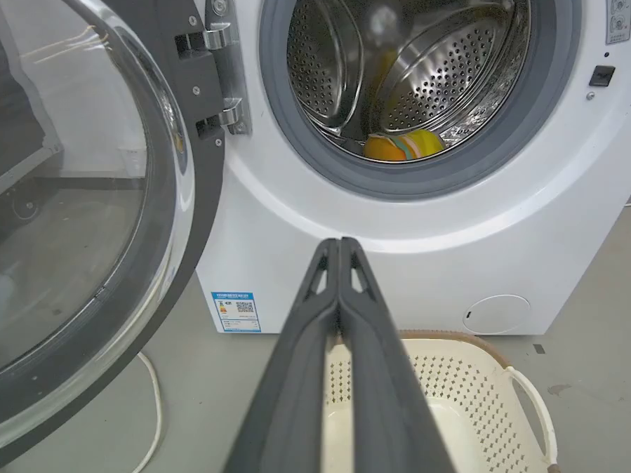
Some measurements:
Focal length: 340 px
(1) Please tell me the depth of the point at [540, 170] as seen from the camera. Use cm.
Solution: Around 43.8 centimetres.
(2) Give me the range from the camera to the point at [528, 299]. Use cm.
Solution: Around 56.0 centimetres.
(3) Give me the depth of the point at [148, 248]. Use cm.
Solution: Around 31.8 centimetres.
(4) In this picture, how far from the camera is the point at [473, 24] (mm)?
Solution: Around 668 millimetres.
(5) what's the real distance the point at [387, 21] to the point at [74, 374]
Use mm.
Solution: Around 754 millimetres.
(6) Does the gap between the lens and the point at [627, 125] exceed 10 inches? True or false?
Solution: True.
